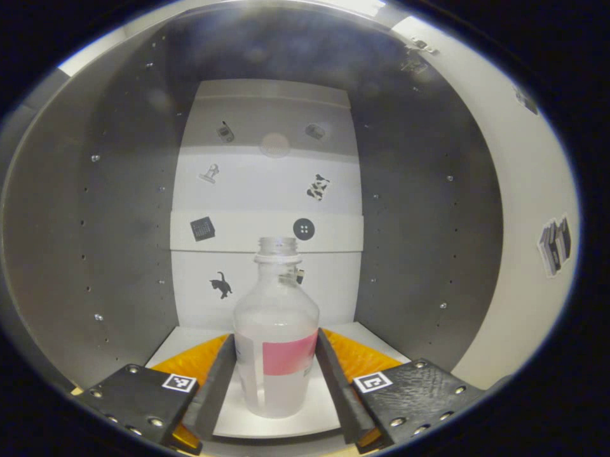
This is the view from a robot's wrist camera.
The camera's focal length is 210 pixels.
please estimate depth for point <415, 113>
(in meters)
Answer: 0.229 m.
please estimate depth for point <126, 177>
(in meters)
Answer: 0.163 m.
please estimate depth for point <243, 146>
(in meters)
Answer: 0.368 m.
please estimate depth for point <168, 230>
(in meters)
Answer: 0.308 m.
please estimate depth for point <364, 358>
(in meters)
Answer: 0.094 m.
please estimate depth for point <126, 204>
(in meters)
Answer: 0.168 m.
